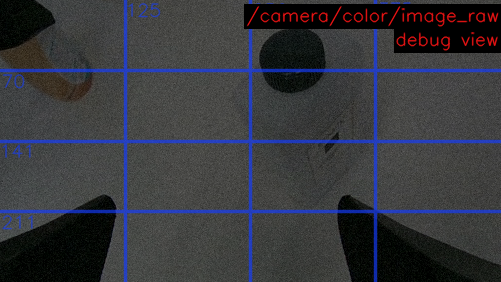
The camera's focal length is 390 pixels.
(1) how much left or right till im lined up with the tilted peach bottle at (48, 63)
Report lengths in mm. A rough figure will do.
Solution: Should be 206 mm to the left.
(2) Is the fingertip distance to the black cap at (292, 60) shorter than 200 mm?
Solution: Yes.
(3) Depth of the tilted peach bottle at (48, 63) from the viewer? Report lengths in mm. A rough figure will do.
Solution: The depth is 437 mm.
